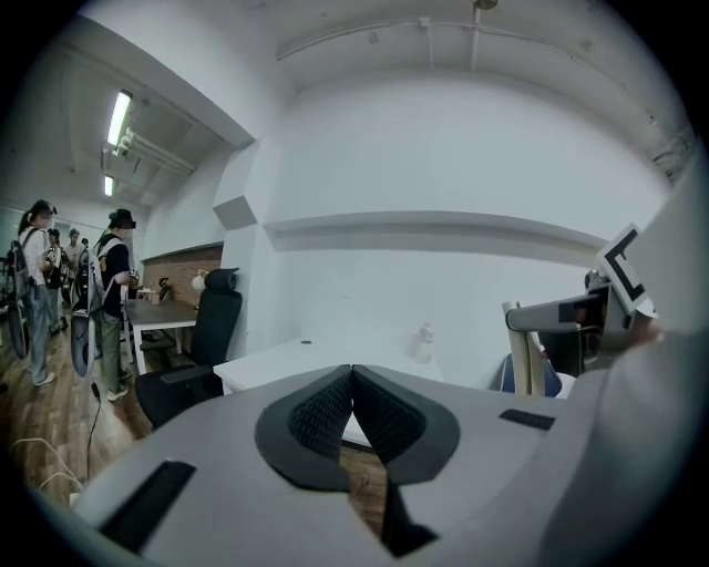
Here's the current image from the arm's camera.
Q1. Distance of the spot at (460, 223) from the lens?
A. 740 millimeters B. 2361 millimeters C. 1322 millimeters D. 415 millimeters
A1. A. 740 millimeters

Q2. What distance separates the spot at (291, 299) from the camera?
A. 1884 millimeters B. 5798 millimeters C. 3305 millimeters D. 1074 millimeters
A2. D. 1074 millimeters

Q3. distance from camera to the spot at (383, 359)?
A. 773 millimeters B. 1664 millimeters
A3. A. 773 millimeters

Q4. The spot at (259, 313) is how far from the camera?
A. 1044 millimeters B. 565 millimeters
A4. A. 1044 millimeters

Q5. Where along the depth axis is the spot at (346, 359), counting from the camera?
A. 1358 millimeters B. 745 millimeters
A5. B. 745 millimeters

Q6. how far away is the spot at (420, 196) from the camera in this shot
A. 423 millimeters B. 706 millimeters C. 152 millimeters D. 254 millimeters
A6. B. 706 millimeters

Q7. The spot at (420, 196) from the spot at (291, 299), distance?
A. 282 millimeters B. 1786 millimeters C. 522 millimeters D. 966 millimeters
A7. D. 966 millimeters

